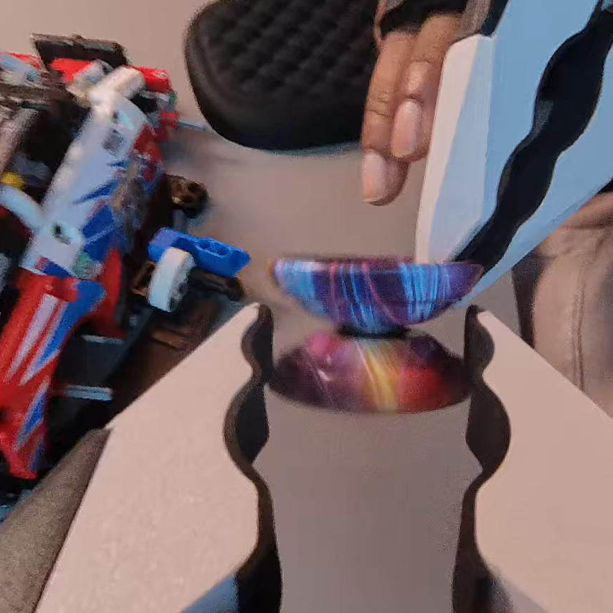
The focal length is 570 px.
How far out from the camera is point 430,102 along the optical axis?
16.7 cm

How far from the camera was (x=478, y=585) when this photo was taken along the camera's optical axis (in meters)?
0.07

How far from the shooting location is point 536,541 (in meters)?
0.07

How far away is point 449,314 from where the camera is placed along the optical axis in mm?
248

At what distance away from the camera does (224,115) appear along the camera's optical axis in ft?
1.01

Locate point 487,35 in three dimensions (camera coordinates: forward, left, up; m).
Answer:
(0.142, -0.045, 0.065)

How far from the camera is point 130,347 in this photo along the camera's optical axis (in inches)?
9.49

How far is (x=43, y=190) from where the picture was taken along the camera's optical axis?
23.5 cm

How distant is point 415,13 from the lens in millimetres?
171

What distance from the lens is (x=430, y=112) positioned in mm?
168

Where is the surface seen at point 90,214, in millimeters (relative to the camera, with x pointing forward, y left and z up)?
(231, 78, 33)
